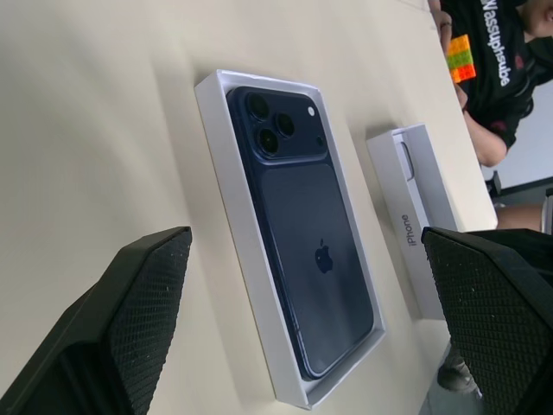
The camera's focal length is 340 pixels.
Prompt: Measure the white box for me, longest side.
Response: The span of the white box along its longest direction is 17.2 centimetres.

